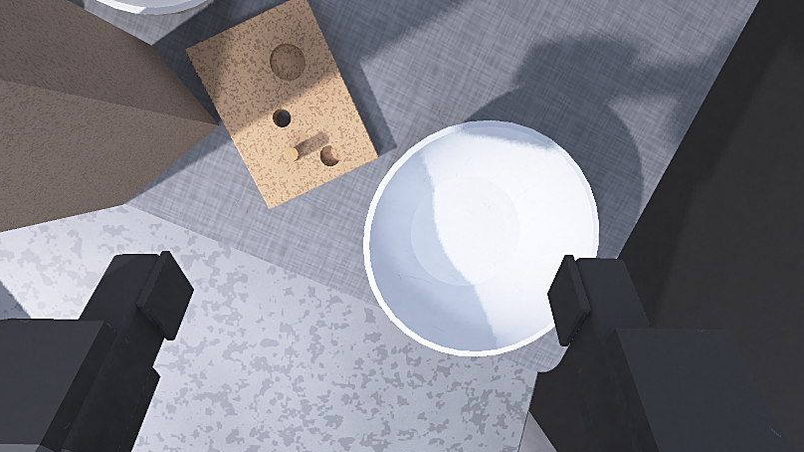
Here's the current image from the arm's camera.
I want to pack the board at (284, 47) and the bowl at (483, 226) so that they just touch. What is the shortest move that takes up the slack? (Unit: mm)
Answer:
18
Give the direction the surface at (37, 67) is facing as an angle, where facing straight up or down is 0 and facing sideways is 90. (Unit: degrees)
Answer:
90
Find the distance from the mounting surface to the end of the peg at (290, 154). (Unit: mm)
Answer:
15
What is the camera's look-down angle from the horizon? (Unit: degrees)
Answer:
78
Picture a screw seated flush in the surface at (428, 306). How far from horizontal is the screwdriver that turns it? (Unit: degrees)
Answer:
41
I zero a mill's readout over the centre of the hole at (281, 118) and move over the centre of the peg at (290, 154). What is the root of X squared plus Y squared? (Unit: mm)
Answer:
20
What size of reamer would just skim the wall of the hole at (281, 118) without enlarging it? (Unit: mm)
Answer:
10
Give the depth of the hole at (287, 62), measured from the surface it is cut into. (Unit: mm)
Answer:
5
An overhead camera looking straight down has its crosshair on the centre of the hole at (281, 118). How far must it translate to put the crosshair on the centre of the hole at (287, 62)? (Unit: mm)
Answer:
29
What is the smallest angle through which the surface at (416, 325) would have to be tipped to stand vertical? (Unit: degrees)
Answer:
19
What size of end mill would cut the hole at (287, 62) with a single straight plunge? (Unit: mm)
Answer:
19
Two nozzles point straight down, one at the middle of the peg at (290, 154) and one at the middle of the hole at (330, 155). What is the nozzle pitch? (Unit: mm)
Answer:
19
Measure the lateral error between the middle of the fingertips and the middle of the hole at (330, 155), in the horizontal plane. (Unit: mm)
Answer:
34
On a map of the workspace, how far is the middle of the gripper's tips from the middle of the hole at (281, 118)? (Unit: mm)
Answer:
65
